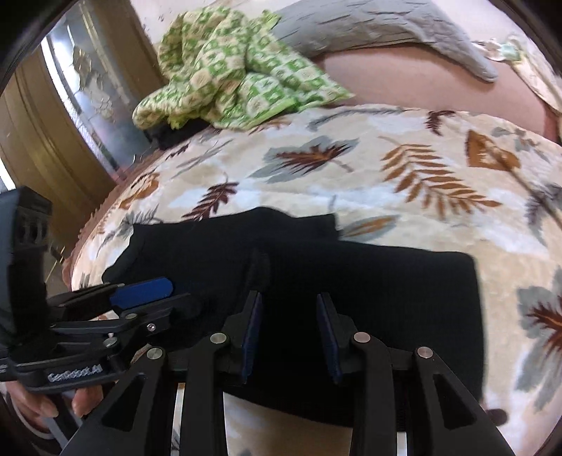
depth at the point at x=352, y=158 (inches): 11
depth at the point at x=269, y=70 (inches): 15
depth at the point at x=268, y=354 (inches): 5
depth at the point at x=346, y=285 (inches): 5
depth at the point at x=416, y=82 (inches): 13
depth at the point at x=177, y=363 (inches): 3
